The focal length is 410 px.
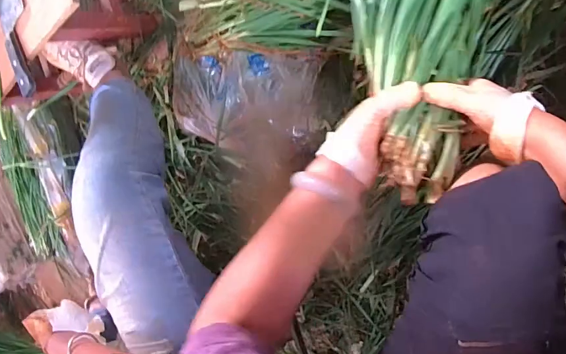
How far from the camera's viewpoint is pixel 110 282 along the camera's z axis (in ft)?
1.490

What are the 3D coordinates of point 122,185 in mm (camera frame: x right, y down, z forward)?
(-186, 17, 449)

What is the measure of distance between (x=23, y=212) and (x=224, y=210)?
63.7 centimetres

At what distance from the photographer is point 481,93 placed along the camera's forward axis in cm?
34.9

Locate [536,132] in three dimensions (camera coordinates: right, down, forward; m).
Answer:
(0.221, -0.029, 0.307)

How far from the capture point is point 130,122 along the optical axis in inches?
22.08

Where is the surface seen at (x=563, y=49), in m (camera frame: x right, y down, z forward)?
(0.449, -0.181, 0.511)

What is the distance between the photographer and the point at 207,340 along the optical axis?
328 millimetres

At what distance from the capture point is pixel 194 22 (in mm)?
599

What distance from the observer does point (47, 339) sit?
53.6 centimetres

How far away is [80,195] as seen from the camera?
445 mm

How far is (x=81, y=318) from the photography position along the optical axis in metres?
0.634

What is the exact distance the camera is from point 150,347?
477mm

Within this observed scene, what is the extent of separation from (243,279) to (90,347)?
1.187 ft
